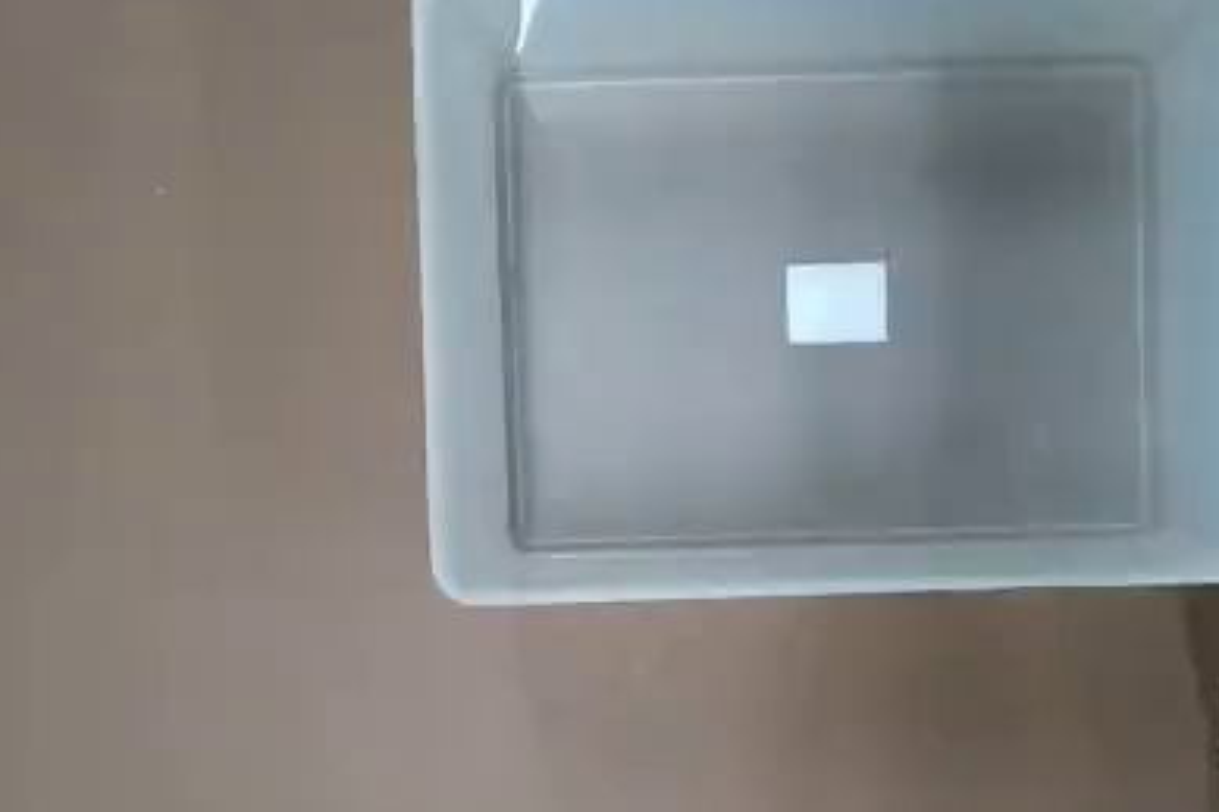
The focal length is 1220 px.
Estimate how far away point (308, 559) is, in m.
0.565
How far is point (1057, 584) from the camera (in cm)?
46.4
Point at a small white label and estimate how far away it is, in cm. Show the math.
Location: (835, 302)
Opposite edges: (788, 302), (885, 302)
Apparent size = 885 - 788 = 97 px
True size: about 4.5 cm
Distance from the camera = focal length * true size / apparent size = 1220 * 4.5 / 97 = 56.6 cm
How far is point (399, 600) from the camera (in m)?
0.566
